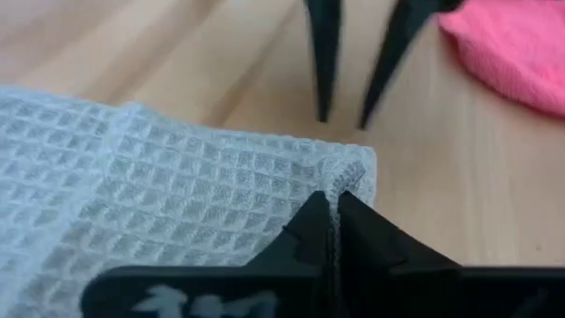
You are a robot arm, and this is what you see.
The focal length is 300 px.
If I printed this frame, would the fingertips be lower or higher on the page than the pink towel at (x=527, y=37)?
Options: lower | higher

lower

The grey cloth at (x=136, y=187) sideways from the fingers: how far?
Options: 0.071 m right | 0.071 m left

0.071 m left

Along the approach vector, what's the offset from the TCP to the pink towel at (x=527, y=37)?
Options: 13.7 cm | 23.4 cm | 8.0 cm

13.7 cm

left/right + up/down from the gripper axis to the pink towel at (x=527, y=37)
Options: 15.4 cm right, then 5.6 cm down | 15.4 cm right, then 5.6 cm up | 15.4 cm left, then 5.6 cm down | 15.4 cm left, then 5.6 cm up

15.4 cm right, then 5.6 cm up

